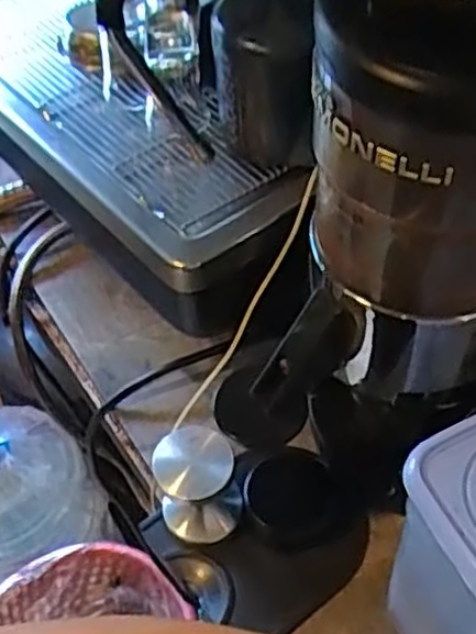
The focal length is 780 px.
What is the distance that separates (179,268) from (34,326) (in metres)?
0.309

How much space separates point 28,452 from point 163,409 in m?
0.653

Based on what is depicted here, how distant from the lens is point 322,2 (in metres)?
0.322

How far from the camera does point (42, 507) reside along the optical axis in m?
1.244

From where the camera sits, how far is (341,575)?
0.527 meters

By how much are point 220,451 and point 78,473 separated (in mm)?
826

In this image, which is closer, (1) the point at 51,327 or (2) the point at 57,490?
(1) the point at 51,327

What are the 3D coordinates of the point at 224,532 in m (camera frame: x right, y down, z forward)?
(-0.009, 0.150, 0.535)

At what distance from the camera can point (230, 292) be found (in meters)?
0.504

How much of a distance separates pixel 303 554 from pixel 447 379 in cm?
16.9

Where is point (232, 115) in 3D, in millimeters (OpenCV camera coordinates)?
(-3, -130, 510)

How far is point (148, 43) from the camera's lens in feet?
1.687

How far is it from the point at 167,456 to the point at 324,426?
5.55 inches

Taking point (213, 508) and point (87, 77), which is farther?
point (87, 77)

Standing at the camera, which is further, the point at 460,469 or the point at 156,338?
the point at 156,338

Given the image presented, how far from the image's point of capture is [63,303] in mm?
702

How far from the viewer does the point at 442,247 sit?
1.191 feet

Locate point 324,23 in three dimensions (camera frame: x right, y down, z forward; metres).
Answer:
(0.036, -0.121, 0.326)

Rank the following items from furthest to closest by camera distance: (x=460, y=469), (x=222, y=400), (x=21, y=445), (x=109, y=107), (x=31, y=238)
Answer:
(x=21, y=445), (x=31, y=238), (x=109, y=107), (x=222, y=400), (x=460, y=469)

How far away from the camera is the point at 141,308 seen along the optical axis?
0.701m

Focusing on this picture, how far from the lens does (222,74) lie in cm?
51.7

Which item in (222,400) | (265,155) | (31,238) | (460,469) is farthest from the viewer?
(31,238)
